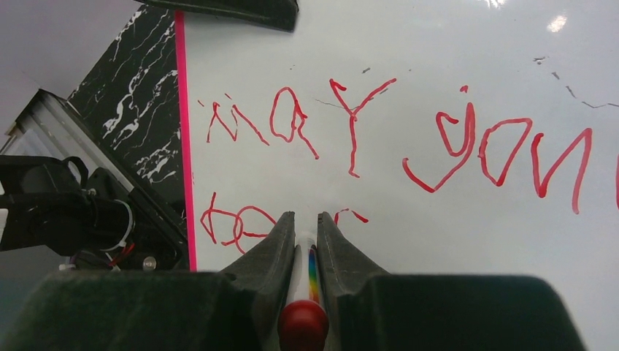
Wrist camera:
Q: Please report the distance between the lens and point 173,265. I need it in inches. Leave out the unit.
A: 14.8
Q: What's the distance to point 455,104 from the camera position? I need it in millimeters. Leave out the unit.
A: 152
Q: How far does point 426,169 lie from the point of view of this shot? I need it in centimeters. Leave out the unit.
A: 16.8
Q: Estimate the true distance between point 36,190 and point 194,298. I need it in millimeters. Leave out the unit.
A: 354
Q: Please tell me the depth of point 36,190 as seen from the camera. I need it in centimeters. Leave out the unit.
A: 29.0
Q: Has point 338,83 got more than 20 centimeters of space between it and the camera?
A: Nope
